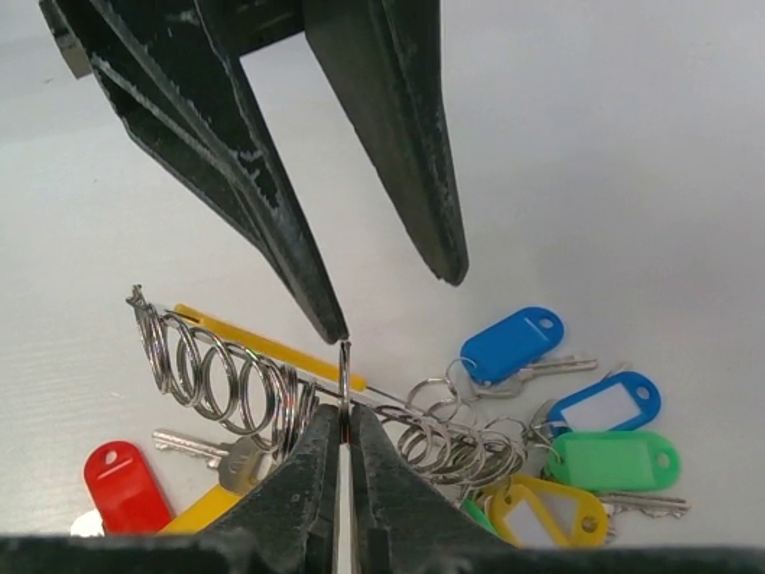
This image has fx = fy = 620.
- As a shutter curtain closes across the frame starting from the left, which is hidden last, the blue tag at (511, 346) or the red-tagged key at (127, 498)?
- the blue tag
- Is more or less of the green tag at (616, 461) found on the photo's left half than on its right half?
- less
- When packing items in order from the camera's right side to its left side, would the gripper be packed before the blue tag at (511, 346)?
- no
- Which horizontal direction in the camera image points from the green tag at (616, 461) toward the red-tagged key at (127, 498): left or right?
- left
